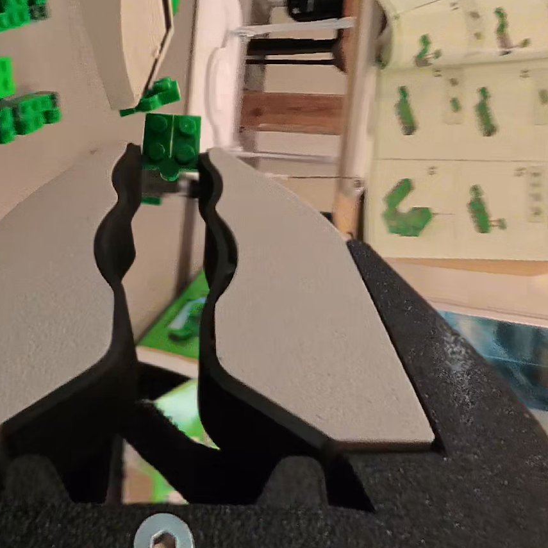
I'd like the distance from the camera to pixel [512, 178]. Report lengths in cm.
Roughly 55.1 cm from the viewpoint.

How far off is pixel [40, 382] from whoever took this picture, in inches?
Around 2.6 in.

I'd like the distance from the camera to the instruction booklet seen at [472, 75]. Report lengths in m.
0.521 m, roughly.

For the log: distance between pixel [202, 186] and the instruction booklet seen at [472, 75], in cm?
About 48.1 cm, straight-line.

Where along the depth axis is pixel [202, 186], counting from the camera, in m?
Roughly 0.119 m from the viewpoint.

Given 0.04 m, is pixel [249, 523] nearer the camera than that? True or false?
false

